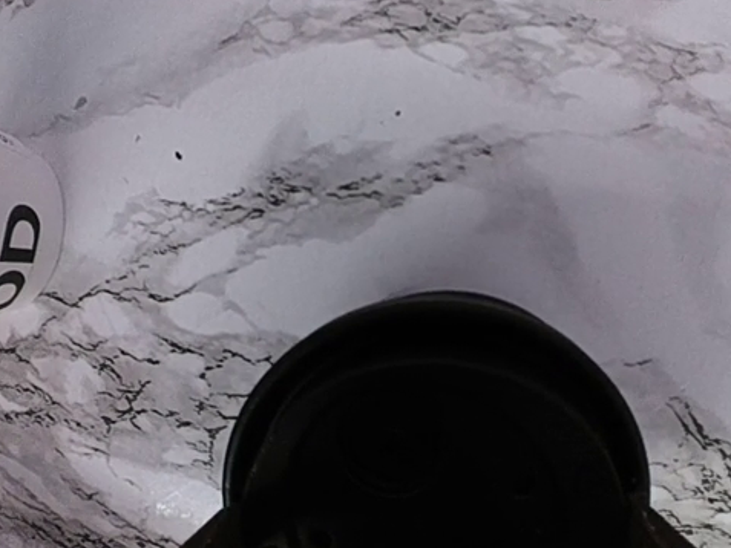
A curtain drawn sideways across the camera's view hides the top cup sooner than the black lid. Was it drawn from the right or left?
left
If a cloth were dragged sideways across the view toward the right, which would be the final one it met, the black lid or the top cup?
the black lid
